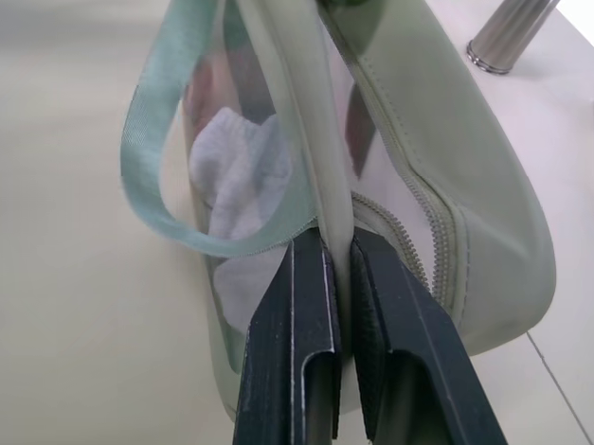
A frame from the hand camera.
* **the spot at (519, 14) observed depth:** 40 cm.
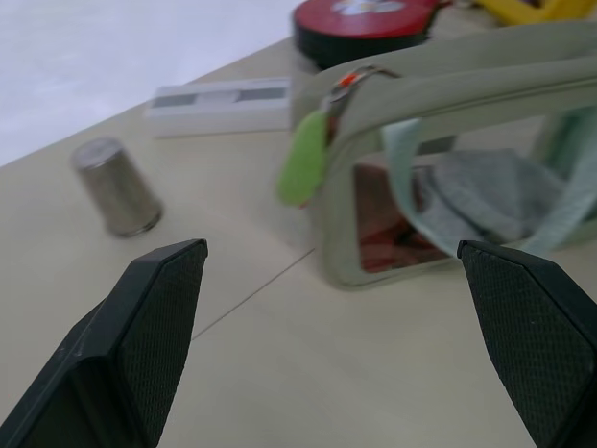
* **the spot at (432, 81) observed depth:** 22 cm.
